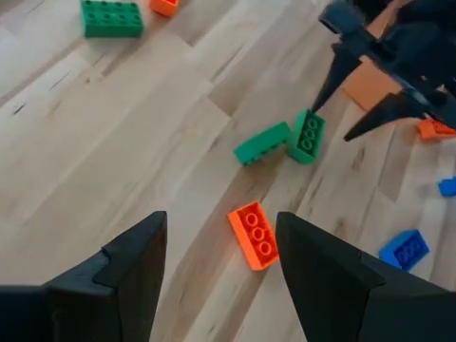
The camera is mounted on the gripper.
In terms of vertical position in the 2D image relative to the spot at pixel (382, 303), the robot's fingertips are further up.
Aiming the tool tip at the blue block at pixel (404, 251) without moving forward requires 25 cm right and 17 cm down.
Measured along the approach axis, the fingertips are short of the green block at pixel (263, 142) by 24 cm.
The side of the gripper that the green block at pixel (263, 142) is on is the right.
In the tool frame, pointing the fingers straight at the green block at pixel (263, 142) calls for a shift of 6 cm right and 3 cm down.
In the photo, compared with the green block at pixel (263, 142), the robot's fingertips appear lower.
